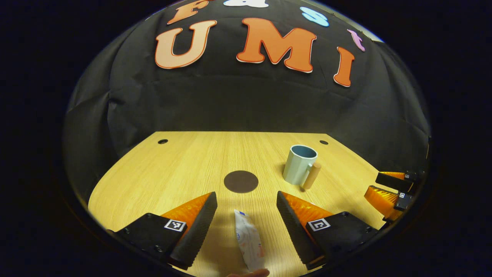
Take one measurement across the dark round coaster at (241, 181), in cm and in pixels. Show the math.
Actual size ≈ 9.6 cm
Edge pixels: (223, 181), (258, 181)
Apparent size = 258 - 223 = 35 px
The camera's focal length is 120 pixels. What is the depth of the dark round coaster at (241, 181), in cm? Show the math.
Depth = focal length × actual size / apparent size = 120 × 9.6 / 35 = 32.9 cm
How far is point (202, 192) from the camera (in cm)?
26.5
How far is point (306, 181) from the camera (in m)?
0.262
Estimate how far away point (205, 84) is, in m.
0.503
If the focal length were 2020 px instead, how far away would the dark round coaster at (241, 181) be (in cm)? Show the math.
Depth = focal length × actual size / apparent size = 2020 × 9.6 / 35 = 554.1 cm
